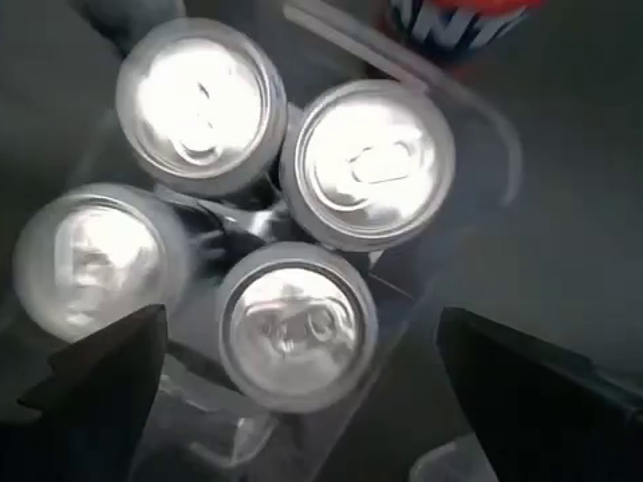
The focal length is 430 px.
Q: the silver-white can at column 366, row 169, width
(in mm) A rough figure will do. Spell it out.
A: Sixty-one millimetres
Q: What's the depth to the silver-white can at column 366, row 169, in mm? A rough figure will do. Spell it out.
A: One hundred fifty-two millimetres
